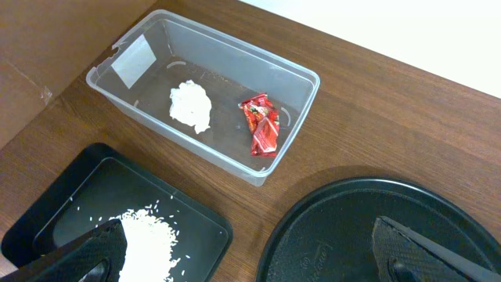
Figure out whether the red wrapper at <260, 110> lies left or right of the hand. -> right
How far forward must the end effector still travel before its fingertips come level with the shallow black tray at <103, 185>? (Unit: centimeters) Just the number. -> 25.8
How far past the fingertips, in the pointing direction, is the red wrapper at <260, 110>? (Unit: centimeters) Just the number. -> 33.6
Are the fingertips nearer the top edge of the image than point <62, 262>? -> yes
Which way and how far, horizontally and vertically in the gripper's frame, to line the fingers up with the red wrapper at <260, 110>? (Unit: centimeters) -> 1.4 right and 7.0 down
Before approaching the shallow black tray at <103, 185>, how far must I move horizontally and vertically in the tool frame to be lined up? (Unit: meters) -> 0.235 left and 0.167 down
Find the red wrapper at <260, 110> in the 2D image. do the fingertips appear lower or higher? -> lower
